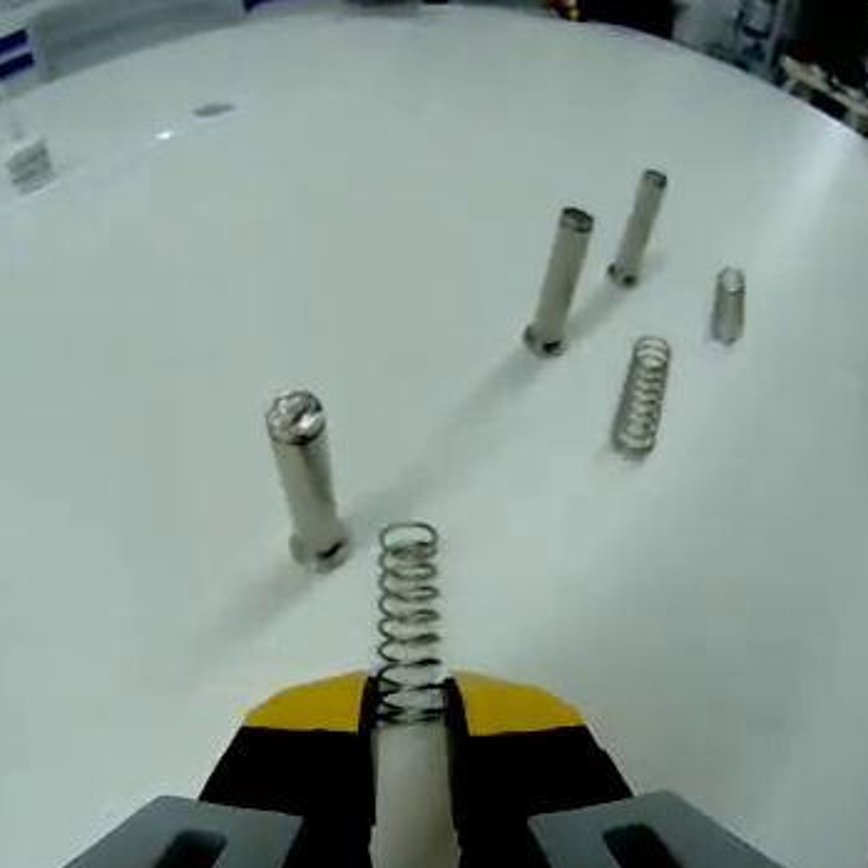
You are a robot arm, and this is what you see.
Estimate the camera's range to the spring seen at (x=406, y=565). Measure in cm. Number only.
14.4
How wide is the spring seen at (x=406, y=565) where the fingers would close on it, in cm? Number only.
1.6
How far is the spring seen at (x=406, y=565) located from the short grey metal pin seen at (x=650, y=192), in cm? Number only.
18.1
